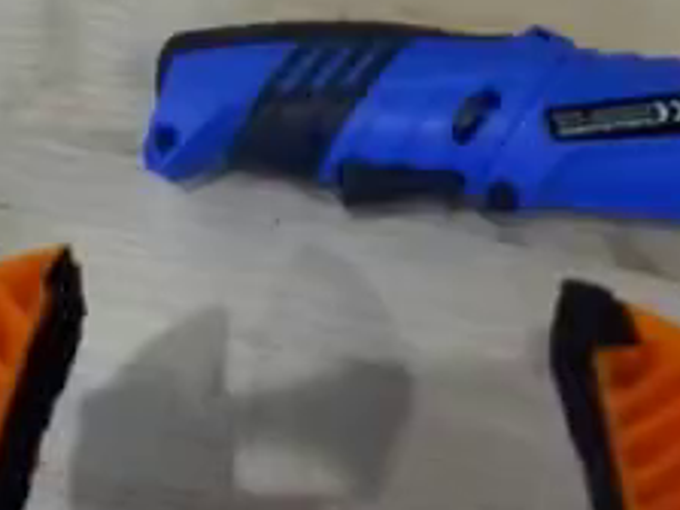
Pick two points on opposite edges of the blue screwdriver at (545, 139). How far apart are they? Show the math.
Actual size ≈ 4.9 cm
Edge pixels: (542, 210), (550, 31)
Size in the image = √((550 - 542)² + (210 - 31)²) = 179 px
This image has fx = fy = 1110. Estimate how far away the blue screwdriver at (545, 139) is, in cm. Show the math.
Depth = focal length × actual size / size in the image = 1110 × 4.9 / 179 = 30.4 cm
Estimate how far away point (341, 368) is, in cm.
32.2
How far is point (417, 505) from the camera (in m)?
0.315
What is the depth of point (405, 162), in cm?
30.1
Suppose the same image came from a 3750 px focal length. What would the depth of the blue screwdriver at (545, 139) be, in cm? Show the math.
Depth = focal length × actual size / size in the image = 3750 × 4.9 / 179 = 102.7 cm
